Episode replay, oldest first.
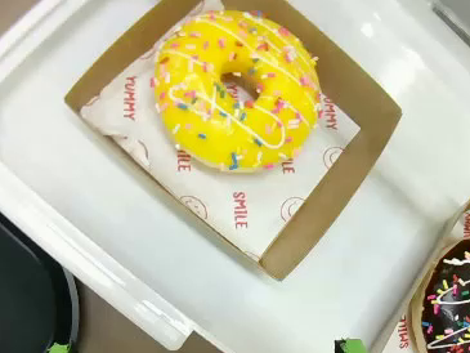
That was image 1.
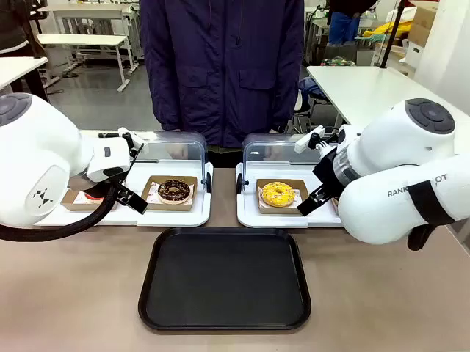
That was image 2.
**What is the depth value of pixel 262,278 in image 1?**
Approx. 25.3 cm

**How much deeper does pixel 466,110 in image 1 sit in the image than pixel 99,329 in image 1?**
Approx. 9.2 cm

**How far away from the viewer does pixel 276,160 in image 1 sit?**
Approx. 24.2 cm

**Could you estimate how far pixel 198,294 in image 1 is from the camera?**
Approx. 24.1 cm

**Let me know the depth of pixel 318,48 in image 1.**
Approx. 26.7 cm

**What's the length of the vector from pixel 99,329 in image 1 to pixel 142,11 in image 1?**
Approx. 19.0 cm

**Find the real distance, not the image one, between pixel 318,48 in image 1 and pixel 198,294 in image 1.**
Approx. 15.7 cm

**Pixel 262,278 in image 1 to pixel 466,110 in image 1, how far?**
Approx. 20.6 cm

